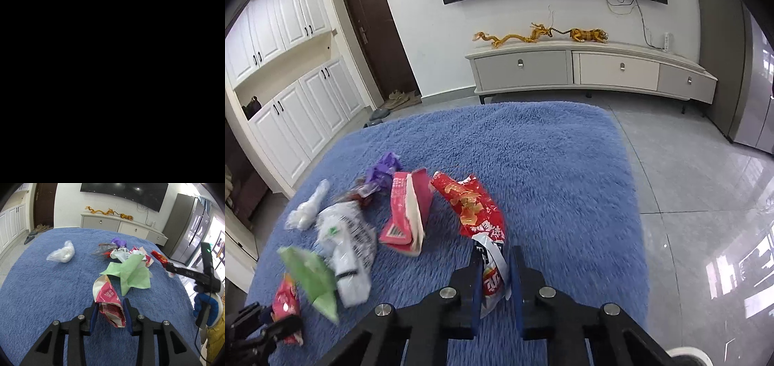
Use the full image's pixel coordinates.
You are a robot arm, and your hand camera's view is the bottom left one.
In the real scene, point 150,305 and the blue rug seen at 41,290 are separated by 221 mm, point to point.
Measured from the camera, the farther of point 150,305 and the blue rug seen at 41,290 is point 150,305.
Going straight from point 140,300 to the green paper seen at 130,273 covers 60 mm.
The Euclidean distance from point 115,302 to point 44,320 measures 119 mm.
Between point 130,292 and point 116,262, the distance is 92 mm.
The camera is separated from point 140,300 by 163 mm.
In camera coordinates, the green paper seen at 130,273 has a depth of 152 mm.
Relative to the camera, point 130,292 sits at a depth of 173 mm.
